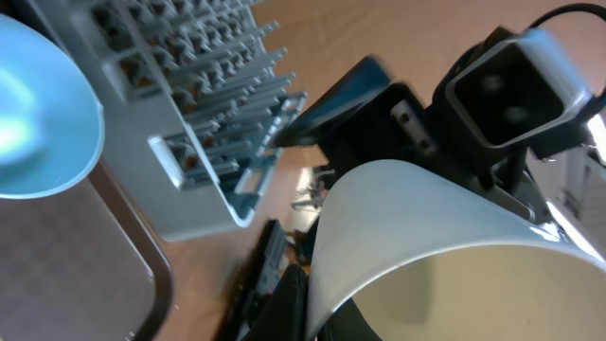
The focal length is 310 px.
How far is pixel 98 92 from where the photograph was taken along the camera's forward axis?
26.2cm

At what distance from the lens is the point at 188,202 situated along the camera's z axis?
32.1 centimetres

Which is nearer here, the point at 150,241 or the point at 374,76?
the point at 374,76

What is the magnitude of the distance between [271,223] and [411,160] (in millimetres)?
487

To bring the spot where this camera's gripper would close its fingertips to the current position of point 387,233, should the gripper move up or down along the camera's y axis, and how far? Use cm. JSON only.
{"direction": "up", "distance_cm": 1.9}

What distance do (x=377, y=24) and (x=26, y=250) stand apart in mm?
763

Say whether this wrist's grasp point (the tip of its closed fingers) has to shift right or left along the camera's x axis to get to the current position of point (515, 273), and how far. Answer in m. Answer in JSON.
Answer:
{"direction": "right", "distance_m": 0.068}

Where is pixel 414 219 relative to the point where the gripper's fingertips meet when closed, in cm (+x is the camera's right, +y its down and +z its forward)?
(2.7, -2.2, -2.1)

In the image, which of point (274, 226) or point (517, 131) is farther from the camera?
point (274, 226)

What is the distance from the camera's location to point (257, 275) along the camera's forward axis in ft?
1.702

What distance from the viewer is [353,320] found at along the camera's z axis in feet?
0.198

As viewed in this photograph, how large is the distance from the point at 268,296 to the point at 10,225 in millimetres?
374

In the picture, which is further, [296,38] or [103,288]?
[296,38]

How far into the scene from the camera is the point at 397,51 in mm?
767

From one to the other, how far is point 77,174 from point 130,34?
11.3 centimetres

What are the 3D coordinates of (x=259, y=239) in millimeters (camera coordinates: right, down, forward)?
(-86, 128, 581)

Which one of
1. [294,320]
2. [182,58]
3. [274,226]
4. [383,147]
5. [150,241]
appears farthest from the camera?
[274,226]

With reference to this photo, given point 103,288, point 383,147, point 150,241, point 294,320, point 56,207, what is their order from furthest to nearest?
point 150,241, point 103,288, point 56,207, point 383,147, point 294,320

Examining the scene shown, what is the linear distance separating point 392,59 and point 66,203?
738 millimetres

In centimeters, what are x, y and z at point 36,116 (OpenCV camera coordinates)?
(-20.8, -4.3, 23.5)

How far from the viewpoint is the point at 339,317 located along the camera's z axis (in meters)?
0.061

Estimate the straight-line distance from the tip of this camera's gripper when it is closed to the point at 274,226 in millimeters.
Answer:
548

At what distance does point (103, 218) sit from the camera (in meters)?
0.285

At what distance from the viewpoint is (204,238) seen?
16.73 inches

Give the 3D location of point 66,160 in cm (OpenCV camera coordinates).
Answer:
(-18.0, -0.8, 22.9)

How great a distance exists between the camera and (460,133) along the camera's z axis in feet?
0.550

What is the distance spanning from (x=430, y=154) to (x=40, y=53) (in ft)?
0.922
